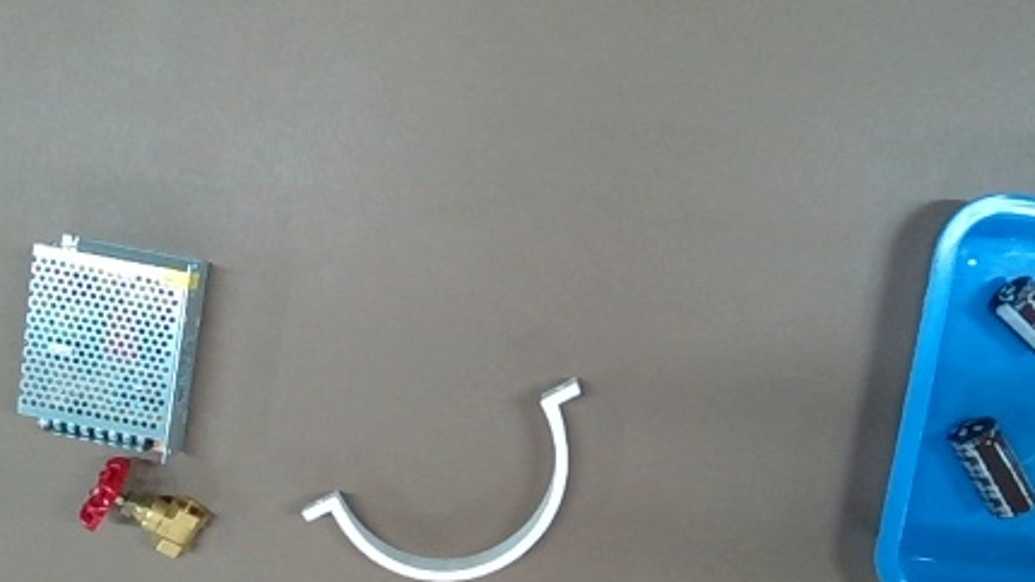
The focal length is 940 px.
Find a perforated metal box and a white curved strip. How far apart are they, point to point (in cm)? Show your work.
Perforated metal box: at (114, 311), depth ≈ 57.9 cm
White curved strip: at (489, 561), depth ≈ 61.3 cm
Offset in the image plane ≈ 28.4 cm
Depth offset = 61.3 - 57.9 = 3.4 cm
Total distance = sqrt(offset in the image plane^2 + depth offset^2) = sqrt(28.4^2 + 3.4^2) = 28.6 cm
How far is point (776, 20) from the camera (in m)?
0.567
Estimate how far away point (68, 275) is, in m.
0.576
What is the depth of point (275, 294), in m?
0.608
